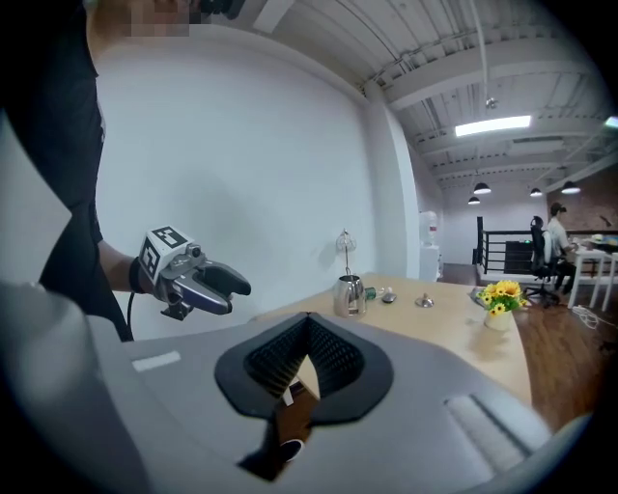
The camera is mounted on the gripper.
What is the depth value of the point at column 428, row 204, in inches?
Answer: About 123.8 inches.
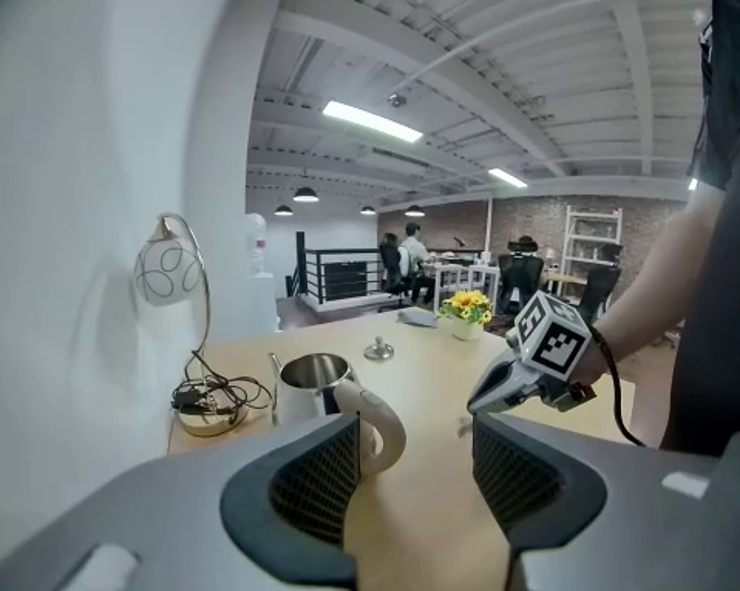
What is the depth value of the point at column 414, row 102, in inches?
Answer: About 100.3 inches.
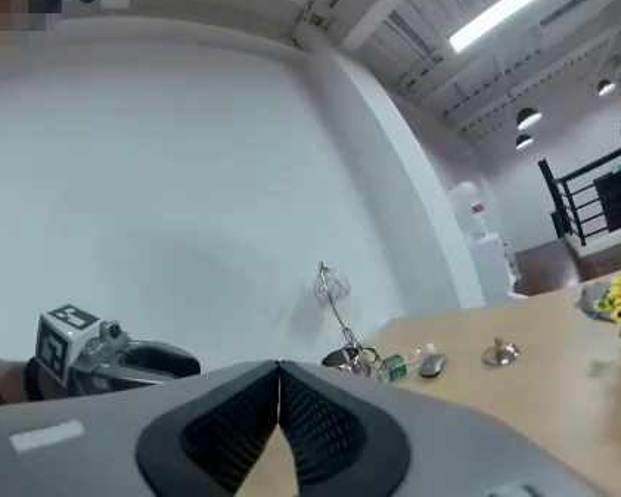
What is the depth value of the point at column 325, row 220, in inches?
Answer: About 40.8 inches.
